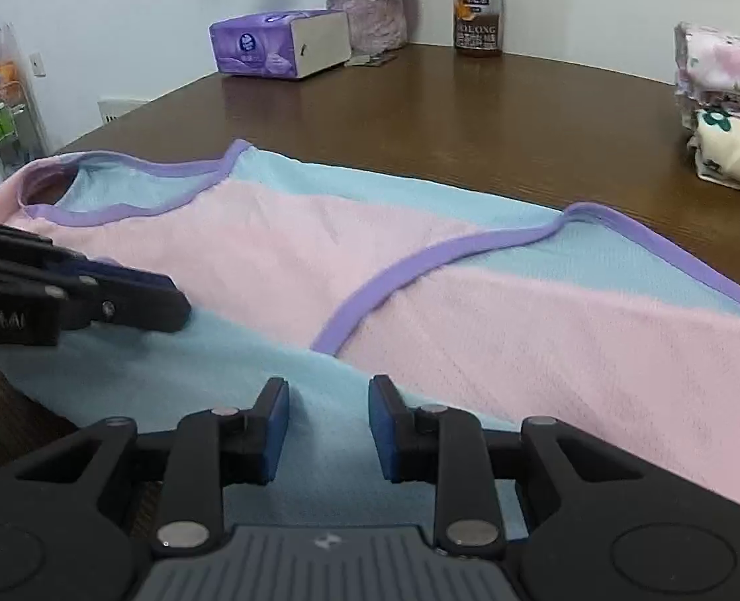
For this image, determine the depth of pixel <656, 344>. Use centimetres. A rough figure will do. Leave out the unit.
18
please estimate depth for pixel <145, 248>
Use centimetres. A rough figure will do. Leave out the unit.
26
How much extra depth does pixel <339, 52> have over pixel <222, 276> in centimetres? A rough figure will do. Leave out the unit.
28
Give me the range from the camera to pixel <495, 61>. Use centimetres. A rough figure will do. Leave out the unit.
52
